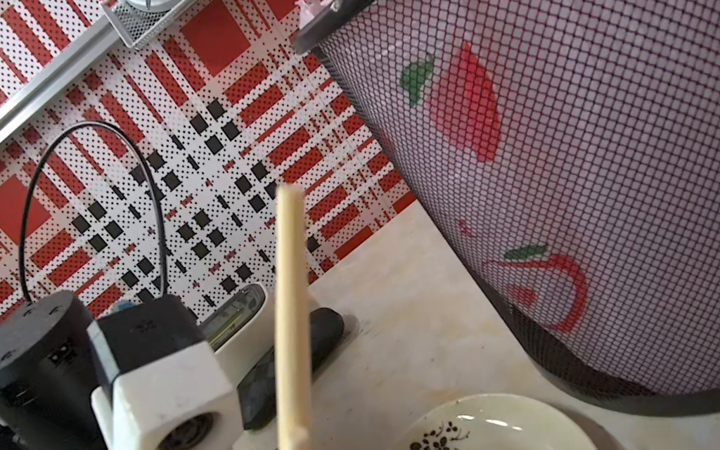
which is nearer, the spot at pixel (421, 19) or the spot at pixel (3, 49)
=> Pretty sure it's the spot at pixel (421, 19).
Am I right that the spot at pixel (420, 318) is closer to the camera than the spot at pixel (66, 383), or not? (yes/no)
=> No
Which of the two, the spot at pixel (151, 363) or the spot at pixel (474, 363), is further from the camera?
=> I think the spot at pixel (474, 363).
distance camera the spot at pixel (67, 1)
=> I'd estimate 585 millimeters.
